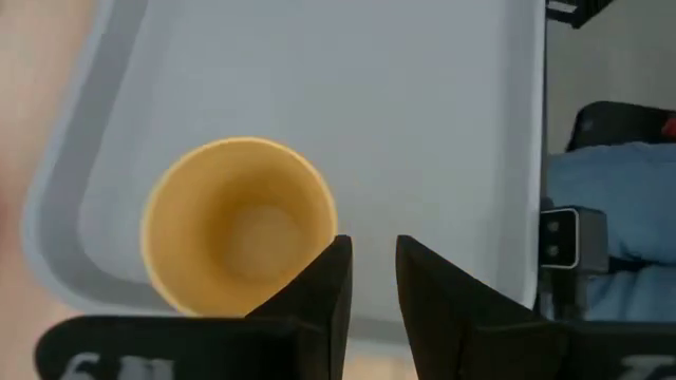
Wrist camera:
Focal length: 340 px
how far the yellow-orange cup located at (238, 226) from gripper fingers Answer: 14.4 cm, roughly.
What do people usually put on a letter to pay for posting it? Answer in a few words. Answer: A postage stamp
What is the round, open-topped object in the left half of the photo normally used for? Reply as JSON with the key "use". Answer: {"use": "holding drinks"}
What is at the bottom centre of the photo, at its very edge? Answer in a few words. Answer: Black gripper fingers
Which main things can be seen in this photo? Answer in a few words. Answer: Cup, tray, table, gripper fingers, blue denim-like fabric
